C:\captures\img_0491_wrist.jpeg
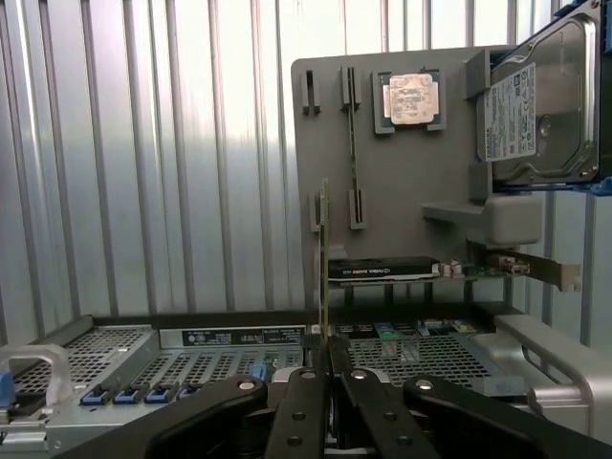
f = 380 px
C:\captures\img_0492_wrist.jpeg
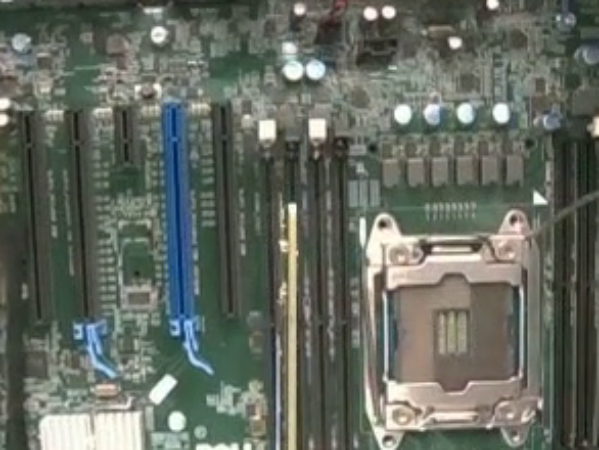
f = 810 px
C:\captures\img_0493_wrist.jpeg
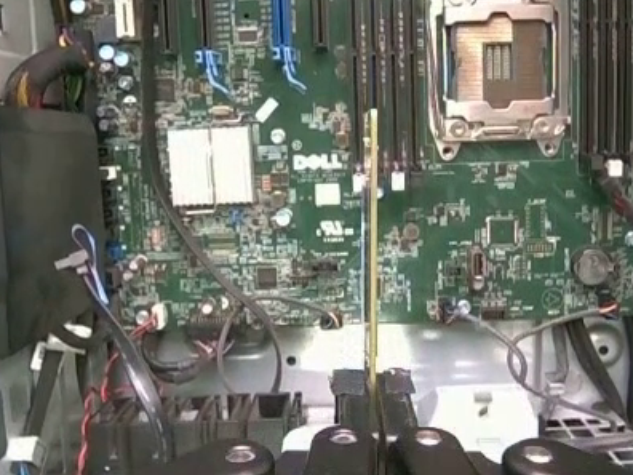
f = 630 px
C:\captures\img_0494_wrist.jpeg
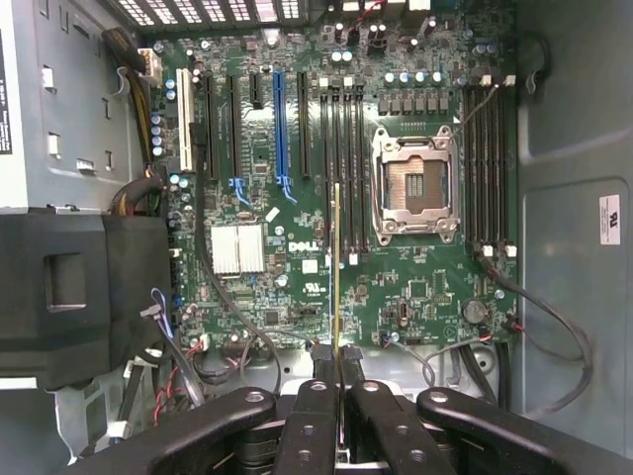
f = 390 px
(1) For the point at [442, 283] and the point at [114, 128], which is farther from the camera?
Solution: point at [442, 283]
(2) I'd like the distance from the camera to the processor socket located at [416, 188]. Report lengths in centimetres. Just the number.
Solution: 34.4
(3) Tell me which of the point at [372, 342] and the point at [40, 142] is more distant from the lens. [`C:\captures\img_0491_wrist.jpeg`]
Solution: point at [40, 142]
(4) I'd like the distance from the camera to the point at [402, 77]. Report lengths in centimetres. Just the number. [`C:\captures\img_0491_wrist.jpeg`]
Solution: 33.0
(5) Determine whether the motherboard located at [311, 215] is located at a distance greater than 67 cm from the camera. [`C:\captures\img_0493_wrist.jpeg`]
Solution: No
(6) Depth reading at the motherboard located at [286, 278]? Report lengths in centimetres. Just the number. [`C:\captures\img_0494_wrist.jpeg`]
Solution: 35.2
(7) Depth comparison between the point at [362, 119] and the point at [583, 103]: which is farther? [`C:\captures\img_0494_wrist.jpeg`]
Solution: point at [362, 119]
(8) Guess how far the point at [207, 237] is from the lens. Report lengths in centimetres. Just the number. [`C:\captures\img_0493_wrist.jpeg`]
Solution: 35.9
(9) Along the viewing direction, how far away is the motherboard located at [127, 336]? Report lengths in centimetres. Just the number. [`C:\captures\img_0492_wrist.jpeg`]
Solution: 34.7
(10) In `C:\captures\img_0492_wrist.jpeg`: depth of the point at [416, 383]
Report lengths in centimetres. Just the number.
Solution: 34.9
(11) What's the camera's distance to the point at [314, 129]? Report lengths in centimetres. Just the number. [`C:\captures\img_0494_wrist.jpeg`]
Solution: 34.4
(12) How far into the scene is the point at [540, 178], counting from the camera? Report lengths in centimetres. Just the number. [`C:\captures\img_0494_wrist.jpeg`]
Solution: 31.3
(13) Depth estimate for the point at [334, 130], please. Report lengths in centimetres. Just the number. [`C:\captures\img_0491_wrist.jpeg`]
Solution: 34.7
